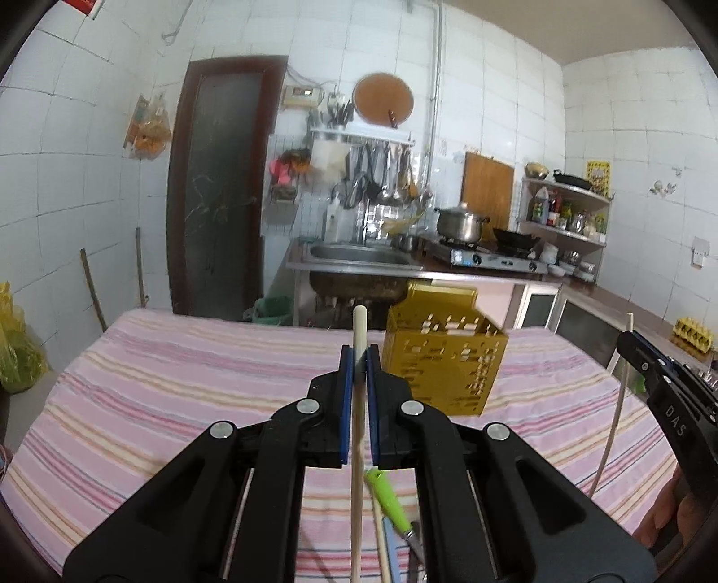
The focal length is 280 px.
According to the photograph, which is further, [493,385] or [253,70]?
[253,70]

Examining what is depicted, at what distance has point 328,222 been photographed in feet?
4.96

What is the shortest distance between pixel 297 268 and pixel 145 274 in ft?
4.12

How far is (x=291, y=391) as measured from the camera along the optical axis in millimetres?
359

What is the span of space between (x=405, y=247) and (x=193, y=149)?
1.42 metres

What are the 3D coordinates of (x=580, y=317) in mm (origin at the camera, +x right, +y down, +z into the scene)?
(1270, 184, 1206)

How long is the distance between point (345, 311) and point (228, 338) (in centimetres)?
108.1

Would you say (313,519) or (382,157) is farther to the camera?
(382,157)

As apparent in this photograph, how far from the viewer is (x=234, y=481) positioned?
0.163 feet

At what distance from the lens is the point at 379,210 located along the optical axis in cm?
154.4

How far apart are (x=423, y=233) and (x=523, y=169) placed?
40.04 inches

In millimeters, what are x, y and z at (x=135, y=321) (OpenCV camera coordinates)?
(-451, 72, 421)

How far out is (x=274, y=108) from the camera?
4.294ft

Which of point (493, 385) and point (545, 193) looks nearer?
point (493, 385)

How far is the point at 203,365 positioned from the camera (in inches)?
14.45

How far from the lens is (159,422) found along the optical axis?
24.1 centimetres

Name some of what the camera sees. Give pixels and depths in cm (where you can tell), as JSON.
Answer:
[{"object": "dark door", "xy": [220, 189], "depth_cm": 141.2}, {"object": "pale wooden chopstick", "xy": [358, 328]}, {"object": "green-handled utensil", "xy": [386, 498], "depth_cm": 20.7}, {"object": "yellow perforated utensil basket", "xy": [444, 359], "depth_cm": 31.6}, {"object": "pink striped cloth", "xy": [180, 381], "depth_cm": 32.0}]

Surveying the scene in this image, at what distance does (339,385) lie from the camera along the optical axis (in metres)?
0.09
